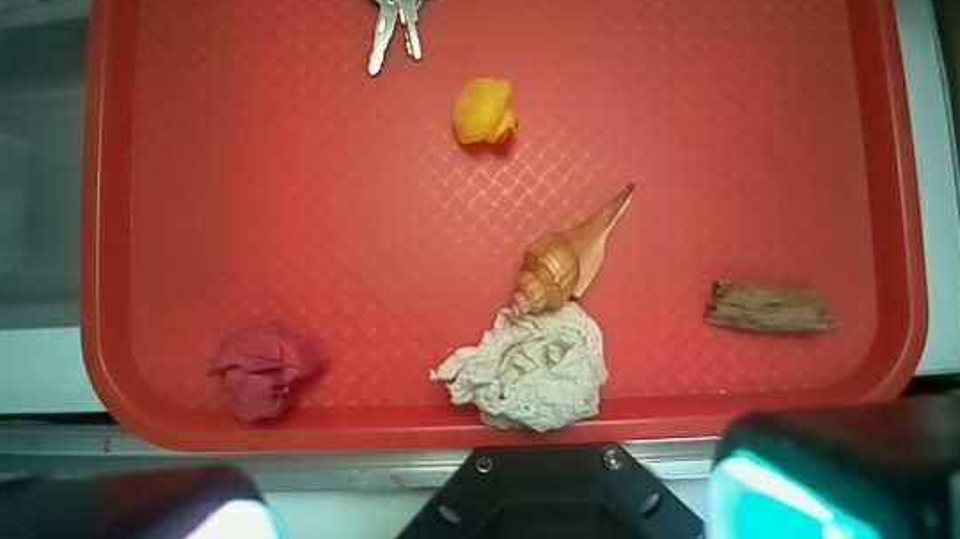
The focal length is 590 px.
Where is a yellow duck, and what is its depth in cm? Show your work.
Location: (483, 110)
Edge pixels: (485, 77), (485, 142)
Apparent span = 142 - 77 = 65 px
True span: about 3.0 cm
Distance = focal length * true span / apparent span = 590 * 3.0 / 65 = 27.2 cm
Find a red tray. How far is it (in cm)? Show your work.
Location: (125, 215)
Edge pixels: (86, 156), (911, 156)
Apparent span = 911 - 86 = 825 px
True span: about 40.0 cm
Distance = focal length * true span / apparent span = 590 * 40.0 / 825 = 28.6 cm
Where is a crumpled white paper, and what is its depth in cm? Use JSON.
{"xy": [527, 366], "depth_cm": 24.6}
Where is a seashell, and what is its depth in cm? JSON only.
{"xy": [570, 261], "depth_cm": 26.5}
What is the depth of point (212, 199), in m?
0.28
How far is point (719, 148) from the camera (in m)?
0.29
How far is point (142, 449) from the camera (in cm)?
27.8
